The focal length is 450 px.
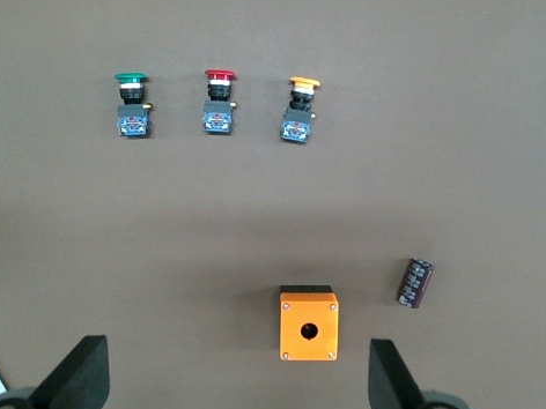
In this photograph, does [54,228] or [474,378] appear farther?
[474,378]

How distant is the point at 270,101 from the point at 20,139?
336 mm

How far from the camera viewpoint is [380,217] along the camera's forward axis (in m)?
0.608

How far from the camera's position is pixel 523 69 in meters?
0.578

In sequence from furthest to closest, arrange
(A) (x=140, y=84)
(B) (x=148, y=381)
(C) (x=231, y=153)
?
(B) (x=148, y=381) → (C) (x=231, y=153) → (A) (x=140, y=84)

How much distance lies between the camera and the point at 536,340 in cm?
63.8

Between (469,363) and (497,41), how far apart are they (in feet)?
1.462

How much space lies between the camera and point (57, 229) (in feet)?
1.992

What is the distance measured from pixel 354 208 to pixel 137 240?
0.298 metres

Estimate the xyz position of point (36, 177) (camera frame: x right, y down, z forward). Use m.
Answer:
(-0.317, -0.037, 0.596)

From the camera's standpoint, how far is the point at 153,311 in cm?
62.6

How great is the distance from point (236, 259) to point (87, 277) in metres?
0.208

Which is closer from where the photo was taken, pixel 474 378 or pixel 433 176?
pixel 433 176

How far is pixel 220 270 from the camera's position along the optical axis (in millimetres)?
618

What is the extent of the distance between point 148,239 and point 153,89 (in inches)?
7.92

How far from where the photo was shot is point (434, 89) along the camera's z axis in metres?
0.582

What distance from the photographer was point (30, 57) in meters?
0.571

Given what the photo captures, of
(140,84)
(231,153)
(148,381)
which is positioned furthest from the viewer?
(148,381)

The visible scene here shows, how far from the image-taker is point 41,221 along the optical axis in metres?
0.605

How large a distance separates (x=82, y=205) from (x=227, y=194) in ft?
0.643

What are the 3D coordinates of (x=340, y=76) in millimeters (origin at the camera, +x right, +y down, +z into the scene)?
(88, -167, 578)

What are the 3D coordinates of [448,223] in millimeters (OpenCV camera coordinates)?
(239, 26, 610)

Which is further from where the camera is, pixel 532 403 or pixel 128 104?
pixel 532 403
